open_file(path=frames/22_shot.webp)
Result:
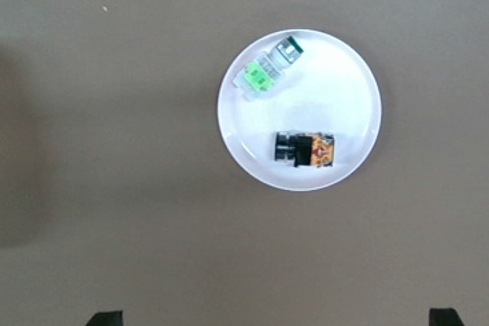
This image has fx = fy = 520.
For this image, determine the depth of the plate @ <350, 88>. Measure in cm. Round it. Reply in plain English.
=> The plate @ <350, 88> appears at a camera distance of 59 cm.
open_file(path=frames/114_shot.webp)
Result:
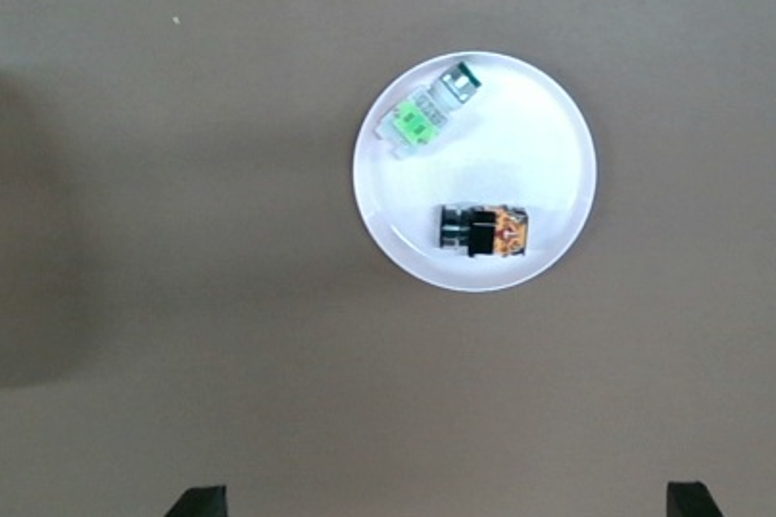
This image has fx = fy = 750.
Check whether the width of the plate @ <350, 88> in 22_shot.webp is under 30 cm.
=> Yes.
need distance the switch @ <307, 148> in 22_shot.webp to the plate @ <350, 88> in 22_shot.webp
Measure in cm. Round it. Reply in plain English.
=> Taking depth into account, the switch @ <307, 148> in 22_shot.webp and the plate @ <350, 88> in 22_shot.webp are 8 cm apart.
